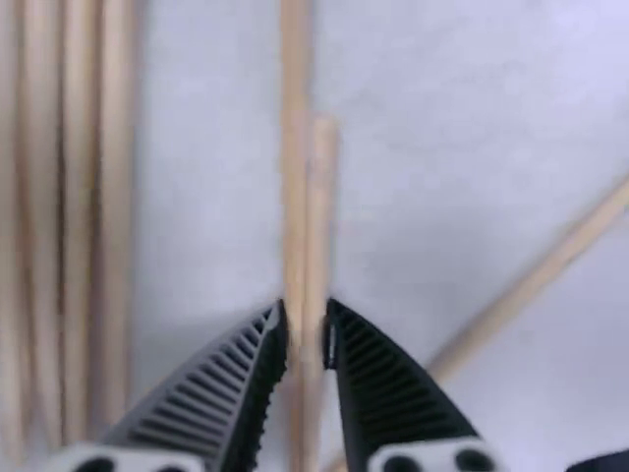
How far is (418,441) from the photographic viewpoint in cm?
9.7

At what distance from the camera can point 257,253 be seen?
136 mm

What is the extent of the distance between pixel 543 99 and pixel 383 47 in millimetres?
42

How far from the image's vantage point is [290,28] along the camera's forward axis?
10.3cm

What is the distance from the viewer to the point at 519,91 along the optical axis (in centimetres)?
11.1

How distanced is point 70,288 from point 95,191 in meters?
0.032

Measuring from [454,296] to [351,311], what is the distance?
0.032m

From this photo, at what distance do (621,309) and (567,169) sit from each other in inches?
2.00

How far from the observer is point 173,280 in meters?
0.145

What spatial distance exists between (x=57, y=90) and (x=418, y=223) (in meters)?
0.103

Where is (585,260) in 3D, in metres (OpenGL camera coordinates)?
(0.081, -0.009, -0.129)

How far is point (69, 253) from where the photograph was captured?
132mm

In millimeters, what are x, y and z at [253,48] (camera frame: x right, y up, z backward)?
(-12, 42, -105)

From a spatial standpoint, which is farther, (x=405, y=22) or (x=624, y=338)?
(x=624, y=338)

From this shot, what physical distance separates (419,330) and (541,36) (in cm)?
8.6

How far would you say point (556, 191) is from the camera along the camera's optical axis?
0.122m

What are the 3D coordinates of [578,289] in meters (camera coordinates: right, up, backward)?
(0.081, -0.018, -0.133)

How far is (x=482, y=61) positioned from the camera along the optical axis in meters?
0.108

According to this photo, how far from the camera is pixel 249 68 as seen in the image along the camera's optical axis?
10.7 centimetres

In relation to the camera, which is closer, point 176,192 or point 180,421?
point 180,421
